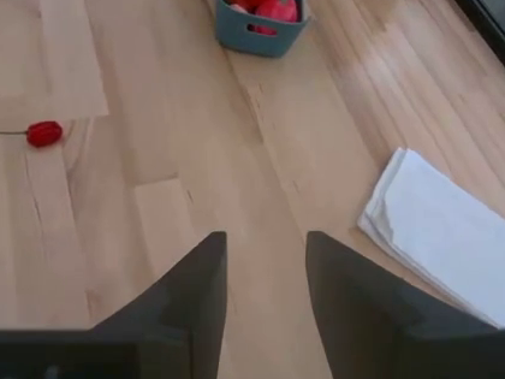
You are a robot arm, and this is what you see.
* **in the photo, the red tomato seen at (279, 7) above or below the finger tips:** above
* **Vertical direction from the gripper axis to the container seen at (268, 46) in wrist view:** up
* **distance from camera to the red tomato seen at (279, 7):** 16.3in
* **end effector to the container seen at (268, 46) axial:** 13.5in
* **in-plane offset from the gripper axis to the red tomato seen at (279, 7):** right by 1.4in, then up by 3.1in
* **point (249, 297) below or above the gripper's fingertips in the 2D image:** below
